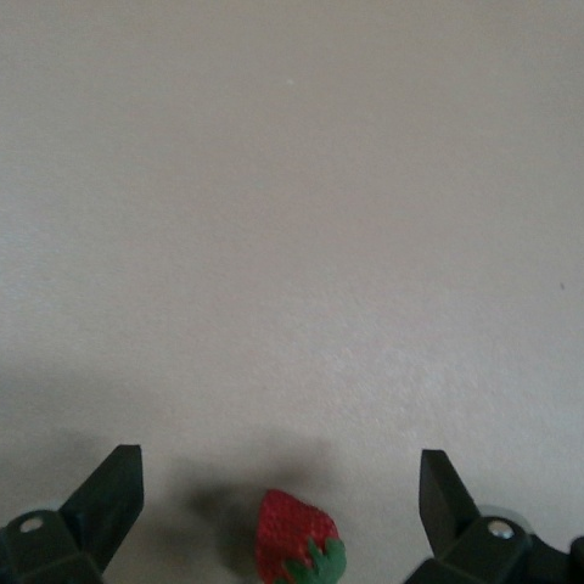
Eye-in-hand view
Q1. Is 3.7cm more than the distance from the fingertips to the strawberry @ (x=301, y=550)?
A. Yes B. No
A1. A.

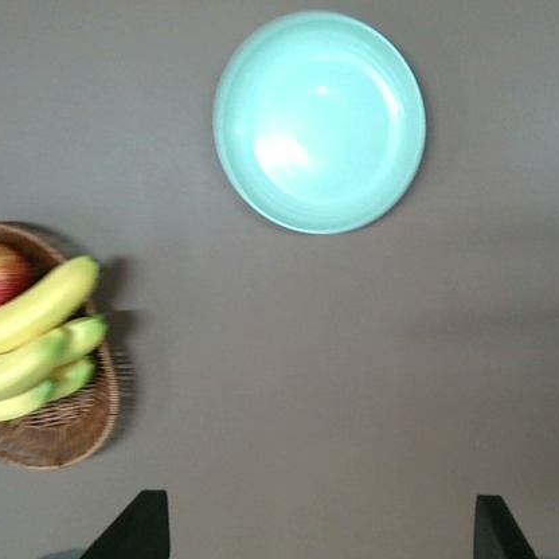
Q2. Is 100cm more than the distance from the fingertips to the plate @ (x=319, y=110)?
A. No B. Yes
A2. B.

